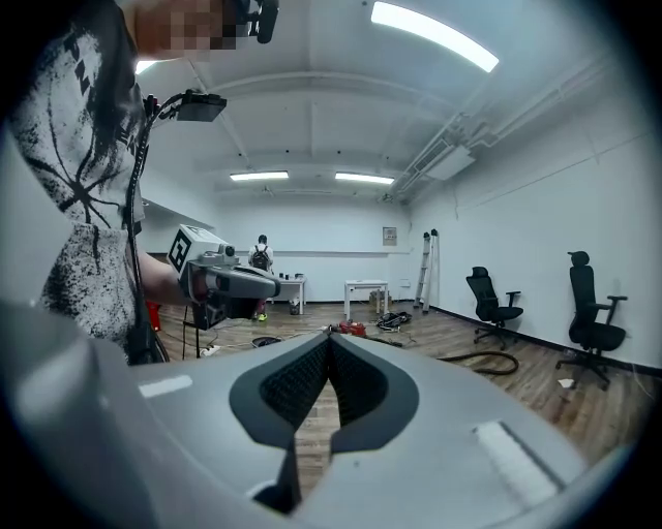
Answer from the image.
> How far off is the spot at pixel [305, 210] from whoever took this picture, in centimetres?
406.9 cm
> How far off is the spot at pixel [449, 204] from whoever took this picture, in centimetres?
272.7 cm
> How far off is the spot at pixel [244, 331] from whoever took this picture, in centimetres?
221.1 cm
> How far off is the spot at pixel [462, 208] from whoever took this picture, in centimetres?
238.5 cm
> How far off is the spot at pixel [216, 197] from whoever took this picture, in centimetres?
364.8 cm
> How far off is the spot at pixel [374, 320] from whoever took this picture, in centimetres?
282.5 cm
